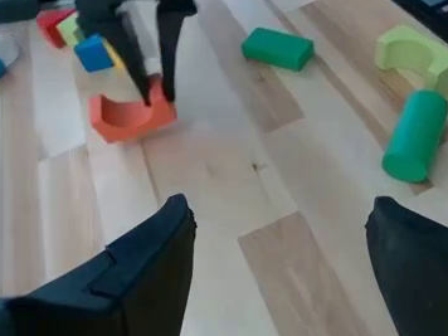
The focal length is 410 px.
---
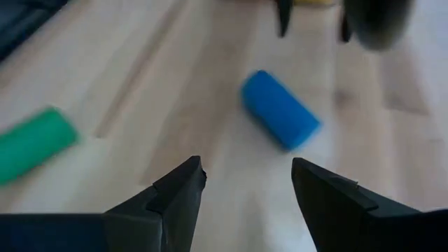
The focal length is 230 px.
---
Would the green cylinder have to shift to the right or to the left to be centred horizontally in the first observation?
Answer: left
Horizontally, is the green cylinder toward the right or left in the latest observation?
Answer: left
